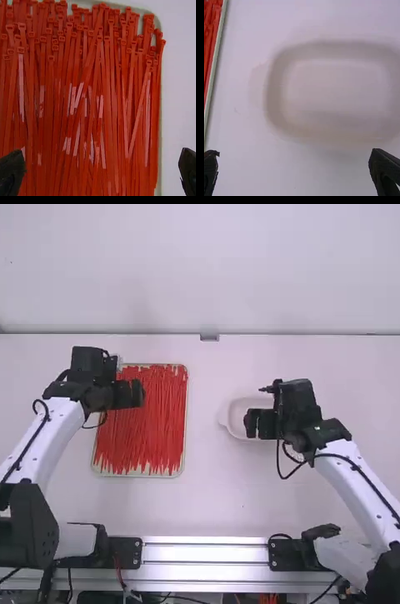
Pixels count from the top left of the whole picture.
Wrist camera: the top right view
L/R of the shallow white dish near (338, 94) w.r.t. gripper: right
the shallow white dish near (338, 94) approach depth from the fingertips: 15.0 centimetres
